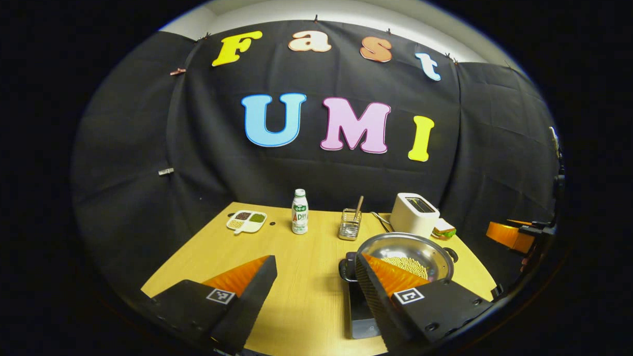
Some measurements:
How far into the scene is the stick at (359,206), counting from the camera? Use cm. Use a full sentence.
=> Looking through the camera, the stick at (359,206) is about 65.4 cm away.
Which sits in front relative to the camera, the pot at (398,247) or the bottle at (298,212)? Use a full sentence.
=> Comparing the pot at (398,247) with the bottle at (298,212), the nearer to the camera is the pot.
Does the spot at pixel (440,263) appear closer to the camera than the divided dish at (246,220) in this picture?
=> Yes
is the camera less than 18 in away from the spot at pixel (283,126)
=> No
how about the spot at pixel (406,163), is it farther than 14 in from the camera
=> Yes
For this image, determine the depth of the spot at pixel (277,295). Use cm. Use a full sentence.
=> Seen from the camera, the spot at pixel (277,295) lies at a depth of 32.0 cm.
